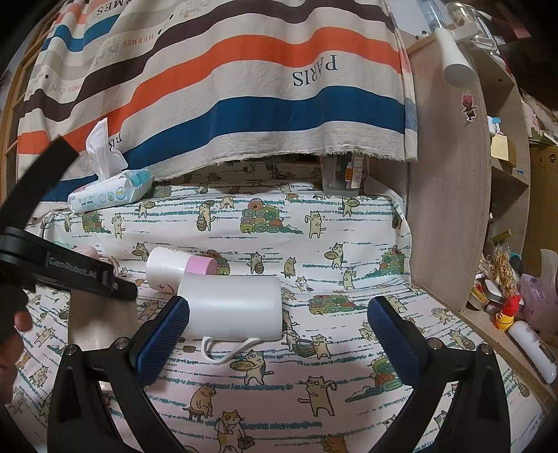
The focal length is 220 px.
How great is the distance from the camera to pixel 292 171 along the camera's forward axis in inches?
20.36

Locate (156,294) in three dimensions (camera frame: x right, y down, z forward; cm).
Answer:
(-21.3, 10.3, 31.8)

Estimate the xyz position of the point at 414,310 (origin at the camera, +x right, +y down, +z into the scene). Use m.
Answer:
(0.212, 0.118, 0.272)

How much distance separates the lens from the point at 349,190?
0.376 m

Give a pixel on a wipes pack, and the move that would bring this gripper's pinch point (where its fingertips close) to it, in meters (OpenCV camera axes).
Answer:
(112,191), offset (-0.335, -0.123, 0.198)

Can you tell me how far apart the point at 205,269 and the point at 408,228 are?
0.384 m

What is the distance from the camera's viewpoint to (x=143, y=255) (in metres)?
0.373

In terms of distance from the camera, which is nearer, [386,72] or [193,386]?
[193,386]

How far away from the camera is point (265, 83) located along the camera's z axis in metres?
0.306

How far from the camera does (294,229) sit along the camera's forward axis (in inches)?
15.13

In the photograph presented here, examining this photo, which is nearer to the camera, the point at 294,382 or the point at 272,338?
the point at 294,382

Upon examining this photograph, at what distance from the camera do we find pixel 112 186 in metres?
0.326

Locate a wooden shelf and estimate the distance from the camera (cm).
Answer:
(450, 174), 26.1 cm

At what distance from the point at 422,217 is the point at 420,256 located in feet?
0.253

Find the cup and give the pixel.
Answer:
(101, 324)

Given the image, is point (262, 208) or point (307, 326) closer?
point (307, 326)

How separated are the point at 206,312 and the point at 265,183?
13.22 inches

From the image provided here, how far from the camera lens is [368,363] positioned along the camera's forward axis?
0.625 ft

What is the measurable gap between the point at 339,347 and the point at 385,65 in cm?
46.9

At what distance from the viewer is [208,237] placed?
365 mm
